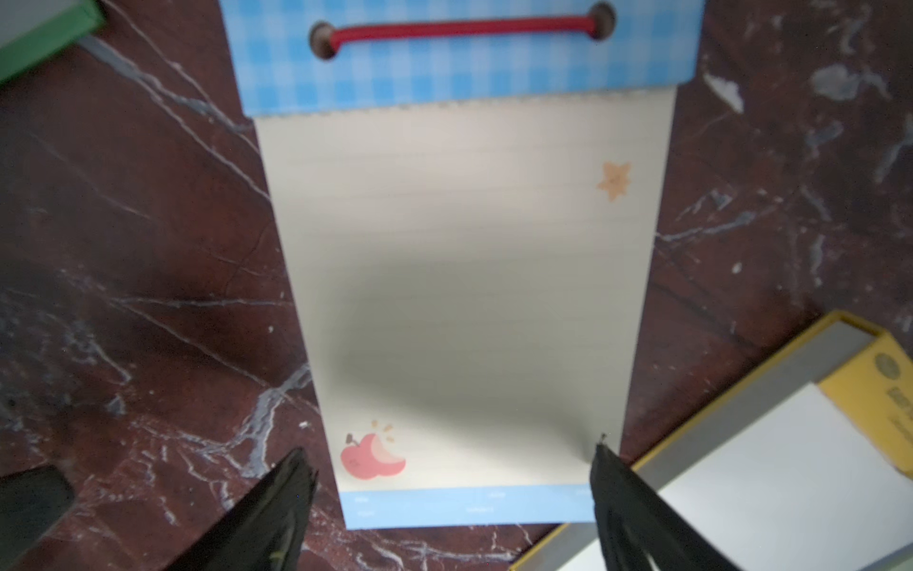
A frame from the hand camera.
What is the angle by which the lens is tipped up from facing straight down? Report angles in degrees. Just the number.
21
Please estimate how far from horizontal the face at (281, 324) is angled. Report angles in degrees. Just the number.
0
